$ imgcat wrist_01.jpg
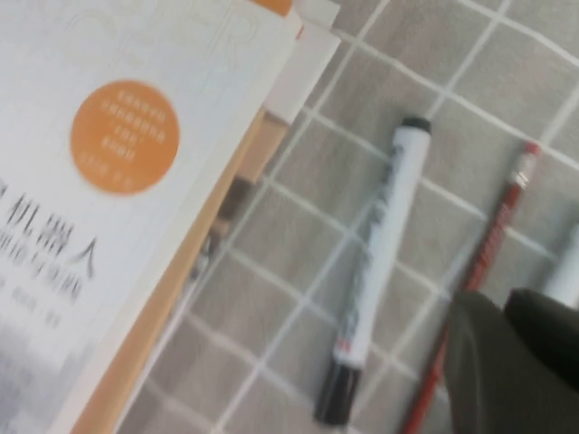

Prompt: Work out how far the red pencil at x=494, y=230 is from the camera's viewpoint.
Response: Its depth is about 240 millimetres.

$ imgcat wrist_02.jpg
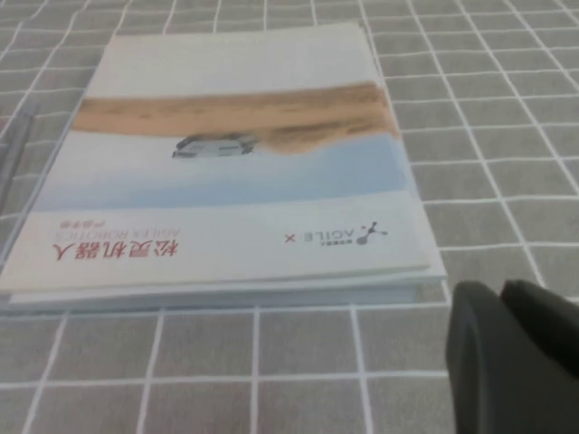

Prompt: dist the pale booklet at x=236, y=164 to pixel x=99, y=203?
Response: 82 millimetres or so.

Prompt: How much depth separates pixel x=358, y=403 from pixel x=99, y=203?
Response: The gap is 77 millimetres.

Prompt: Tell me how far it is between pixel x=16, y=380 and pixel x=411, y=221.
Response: That's roughly 202 millimetres.

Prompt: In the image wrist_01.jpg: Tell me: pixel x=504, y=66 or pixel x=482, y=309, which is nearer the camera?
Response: Pretty sure it's pixel x=482, y=309.

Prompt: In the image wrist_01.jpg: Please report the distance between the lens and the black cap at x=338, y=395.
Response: Around 251 millimetres.

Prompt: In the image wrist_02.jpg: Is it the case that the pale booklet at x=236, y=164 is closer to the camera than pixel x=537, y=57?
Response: yes

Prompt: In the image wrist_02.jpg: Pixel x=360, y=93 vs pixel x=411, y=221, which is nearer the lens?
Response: Pixel x=411, y=221 is nearer.

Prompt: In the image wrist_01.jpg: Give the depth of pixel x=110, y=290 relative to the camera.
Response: Approximately 236 millimetres.

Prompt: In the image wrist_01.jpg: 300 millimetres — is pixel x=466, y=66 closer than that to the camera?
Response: yes

